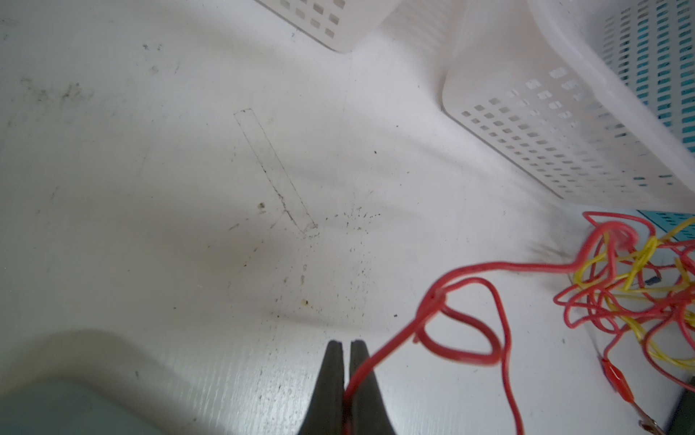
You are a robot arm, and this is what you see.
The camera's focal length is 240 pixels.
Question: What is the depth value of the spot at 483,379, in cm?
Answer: ~19 cm

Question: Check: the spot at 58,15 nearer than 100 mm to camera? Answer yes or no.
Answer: no

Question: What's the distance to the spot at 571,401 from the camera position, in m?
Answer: ~0.23 m

